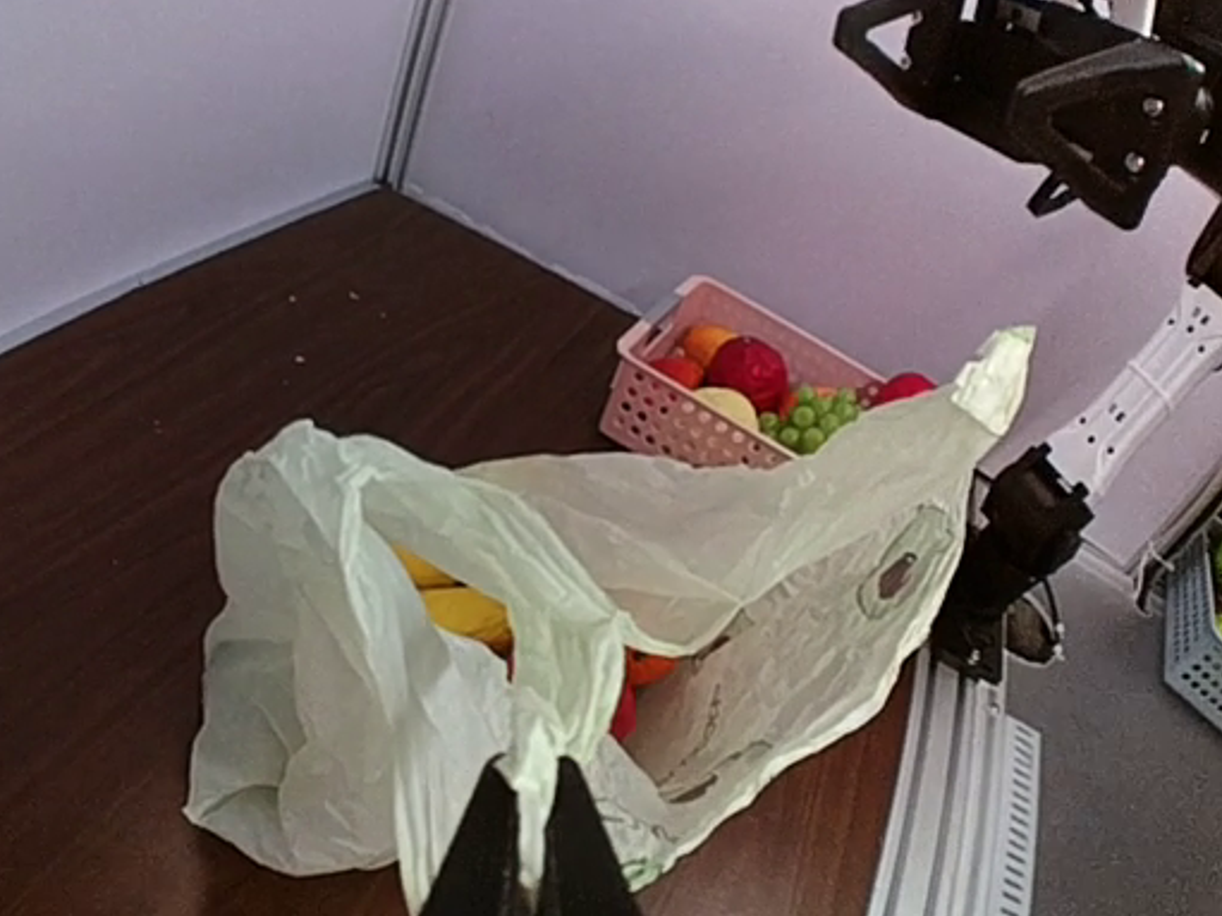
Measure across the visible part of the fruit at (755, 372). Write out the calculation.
Actual size ≈ 6.8 cm
Edges: (717, 352), (786, 390)
Size in the image = √((786 − 717)² + (390 − 352)²) = 79 px
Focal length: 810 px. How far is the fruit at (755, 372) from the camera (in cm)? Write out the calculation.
Distance = focal length × actual size ÷ size in the image = 810 × 6.8 ÷ 79 = 69.7 cm
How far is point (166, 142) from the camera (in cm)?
62.3
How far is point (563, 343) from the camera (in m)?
0.756
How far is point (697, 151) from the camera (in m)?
0.801
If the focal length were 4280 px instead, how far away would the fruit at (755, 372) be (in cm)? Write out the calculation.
Distance = focal length × actual size ÷ size in the image = 4280 × 6.8 ÷ 79 = 368.4 cm
